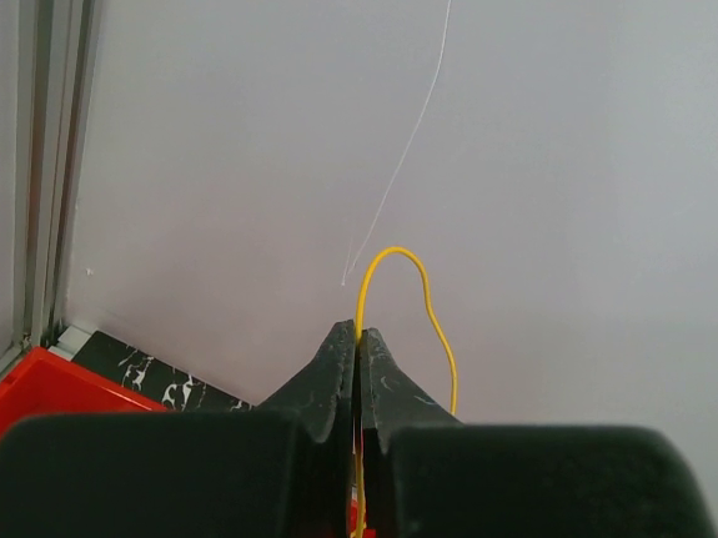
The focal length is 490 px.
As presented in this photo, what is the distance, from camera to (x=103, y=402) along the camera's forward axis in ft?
1.39

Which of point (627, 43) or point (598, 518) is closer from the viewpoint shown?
point (598, 518)

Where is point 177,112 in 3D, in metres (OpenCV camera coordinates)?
(-0.124, -0.107, 0.336)

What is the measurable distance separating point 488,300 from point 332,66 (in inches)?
8.05

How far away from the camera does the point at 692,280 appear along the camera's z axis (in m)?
0.33

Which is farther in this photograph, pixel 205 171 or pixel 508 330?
pixel 508 330

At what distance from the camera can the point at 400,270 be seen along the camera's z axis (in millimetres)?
377

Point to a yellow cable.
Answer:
(361, 303)

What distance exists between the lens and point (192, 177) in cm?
36.7

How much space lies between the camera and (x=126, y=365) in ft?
1.68

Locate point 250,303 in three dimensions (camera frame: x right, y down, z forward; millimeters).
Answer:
(-98, 32, 441)

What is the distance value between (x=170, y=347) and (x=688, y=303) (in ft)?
1.55

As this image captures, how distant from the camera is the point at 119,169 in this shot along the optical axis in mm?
378

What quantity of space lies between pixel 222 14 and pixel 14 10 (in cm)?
11.5

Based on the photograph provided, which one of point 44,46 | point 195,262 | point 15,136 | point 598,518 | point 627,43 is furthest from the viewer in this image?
point 195,262

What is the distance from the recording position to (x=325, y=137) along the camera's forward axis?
1.056ft

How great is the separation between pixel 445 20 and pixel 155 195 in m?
0.25

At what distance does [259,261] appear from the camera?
15.95 inches
